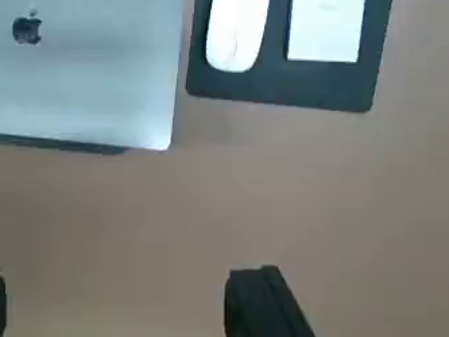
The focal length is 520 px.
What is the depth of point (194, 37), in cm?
57.0
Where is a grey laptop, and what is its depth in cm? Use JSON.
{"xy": [24, 30], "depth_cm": 51.4}
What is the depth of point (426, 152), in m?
0.592
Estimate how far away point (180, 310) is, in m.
0.653
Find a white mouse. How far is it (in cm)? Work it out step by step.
Location: (239, 18)
Edge pixels: (209, 12), (266, 22)
Apparent span = sqrt((266 - 209)**2 + (22 - 12)**2) = 58 px
Physical span ~ 6.0 cm
Distance from the camera = focal length * physical span / apparent span = 520 * 6.0 / 58 = 53.8 cm
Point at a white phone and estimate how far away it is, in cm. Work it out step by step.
Location: (326, 18)
Edge pixels: (291, 16), (362, 21)
Apparent span = sqrt((362 - 291)**2 + (21 - 16)**2) = 71 px
Physical span ~ 7.7 cm
Distance from the camera = focal length * physical span / apparent span = 520 * 7.7 / 71 = 56.4 cm
